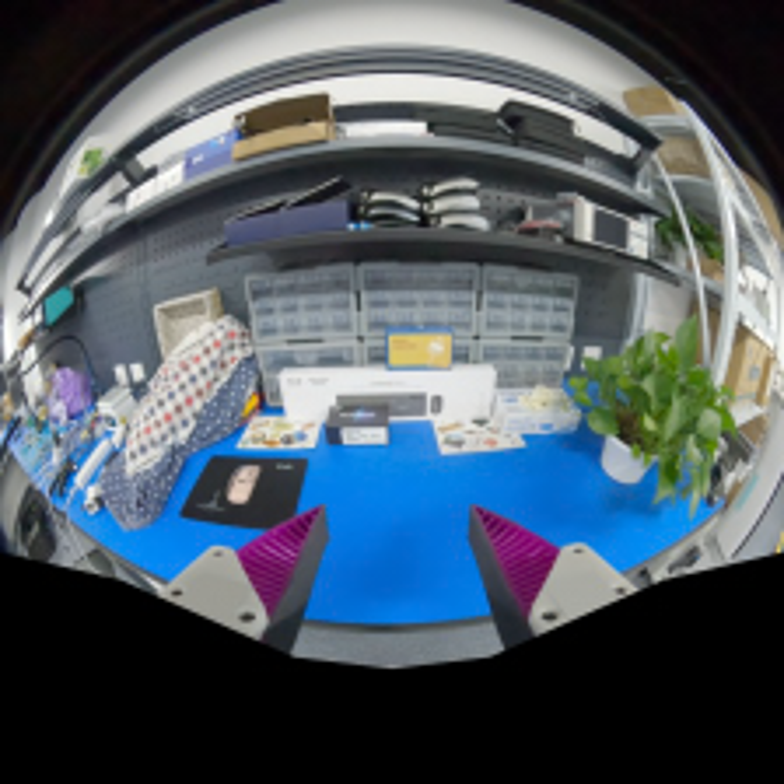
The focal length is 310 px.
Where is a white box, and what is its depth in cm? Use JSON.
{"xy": [463, 390], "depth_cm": 74.7}
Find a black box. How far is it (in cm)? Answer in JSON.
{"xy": [348, 425], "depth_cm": 69.1}
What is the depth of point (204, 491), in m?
0.546
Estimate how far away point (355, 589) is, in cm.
38.3
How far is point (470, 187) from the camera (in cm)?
54.0
